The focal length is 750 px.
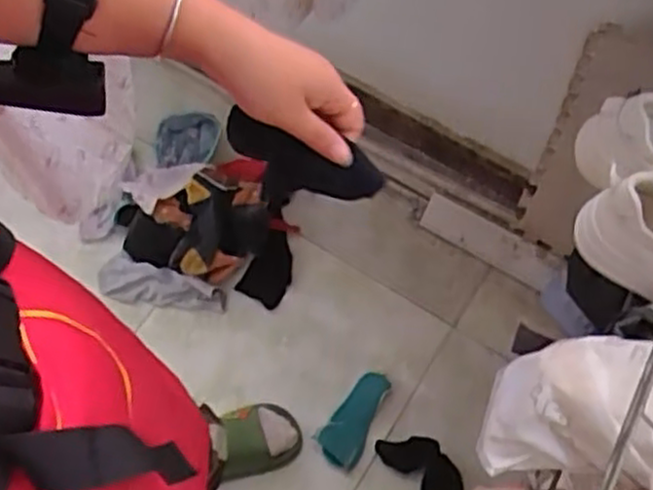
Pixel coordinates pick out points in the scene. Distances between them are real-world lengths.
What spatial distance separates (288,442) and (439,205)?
0.525m

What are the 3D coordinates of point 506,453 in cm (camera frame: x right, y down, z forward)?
(15.0, 17.3, 63.1)

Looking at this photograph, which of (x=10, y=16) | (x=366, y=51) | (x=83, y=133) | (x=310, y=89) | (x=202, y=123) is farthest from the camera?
(x=202, y=123)

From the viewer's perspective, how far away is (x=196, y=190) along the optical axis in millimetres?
1409

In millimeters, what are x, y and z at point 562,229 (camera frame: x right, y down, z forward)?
(429, -28, 1344)

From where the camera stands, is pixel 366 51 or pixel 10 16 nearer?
pixel 10 16

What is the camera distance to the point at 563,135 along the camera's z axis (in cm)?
121.7

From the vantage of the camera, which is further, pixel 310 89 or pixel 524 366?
pixel 524 366

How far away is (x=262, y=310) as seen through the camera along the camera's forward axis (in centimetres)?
143.8

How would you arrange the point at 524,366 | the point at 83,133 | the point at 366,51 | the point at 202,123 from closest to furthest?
the point at 524,366 < the point at 83,133 < the point at 366,51 < the point at 202,123

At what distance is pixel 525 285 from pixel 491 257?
8.2cm

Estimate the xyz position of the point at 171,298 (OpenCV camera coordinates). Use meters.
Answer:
(-0.294, 0.101, 1.438)

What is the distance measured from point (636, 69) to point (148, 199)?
35.43 inches

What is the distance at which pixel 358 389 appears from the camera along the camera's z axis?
1.351 meters

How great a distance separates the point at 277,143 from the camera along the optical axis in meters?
0.532

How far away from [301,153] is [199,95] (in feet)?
3.813

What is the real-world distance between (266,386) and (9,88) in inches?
38.12

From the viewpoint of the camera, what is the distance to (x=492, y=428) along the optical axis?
24.79 inches

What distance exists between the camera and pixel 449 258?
144.9cm

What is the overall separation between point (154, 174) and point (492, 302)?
0.709 metres

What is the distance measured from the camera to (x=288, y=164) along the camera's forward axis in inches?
21.99

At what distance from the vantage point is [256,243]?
1.435 metres
